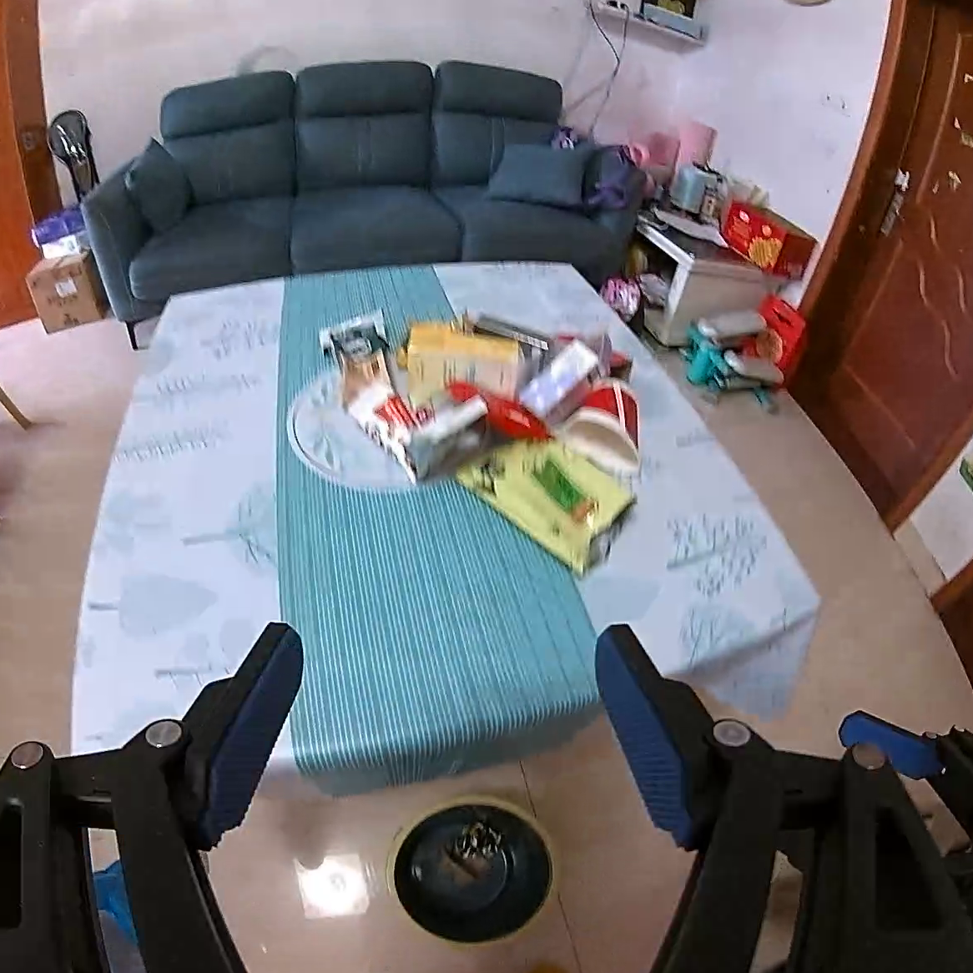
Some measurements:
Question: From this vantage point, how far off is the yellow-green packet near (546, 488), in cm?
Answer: 44.1 centimeters from the camera.

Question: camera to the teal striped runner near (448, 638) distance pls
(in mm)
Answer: Depth: 361 millimeters.

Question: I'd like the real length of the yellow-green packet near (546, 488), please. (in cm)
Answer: around 13.2 centimeters

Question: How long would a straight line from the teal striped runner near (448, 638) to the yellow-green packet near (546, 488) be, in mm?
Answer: 159 millimeters

